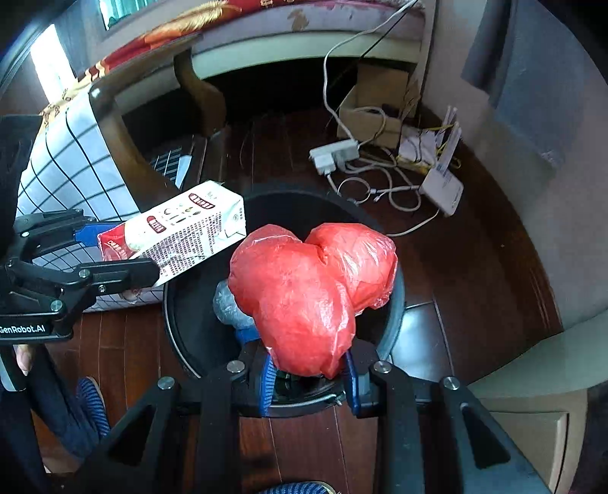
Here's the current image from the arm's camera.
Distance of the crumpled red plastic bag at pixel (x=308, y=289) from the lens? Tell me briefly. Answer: Roughly 0.089 m from the viewpoint.
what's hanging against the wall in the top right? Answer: a dark grey cloth
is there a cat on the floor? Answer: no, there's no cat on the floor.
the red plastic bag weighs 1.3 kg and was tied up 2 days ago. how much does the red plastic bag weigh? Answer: the red plastic bag weighs 1.3 kg.
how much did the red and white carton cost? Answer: i can't tell what the carton cost from a photo.
